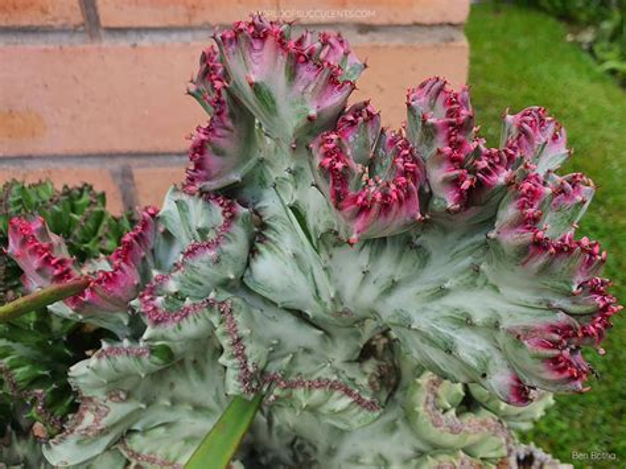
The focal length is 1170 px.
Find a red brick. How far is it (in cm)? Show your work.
Pixel: (156, 182)
Endpoints: (138, 193), (184, 168)
Size in the image = √((184 − 138)² + (193 − 168)²) = 52 px
Real size ≈ 3.3 cm
Depth = focal length × real size / size in the image = 1170 × 3.3 / 52 = 74.2 cm
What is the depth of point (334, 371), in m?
0.52
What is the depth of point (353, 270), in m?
0.50
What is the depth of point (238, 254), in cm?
50.8
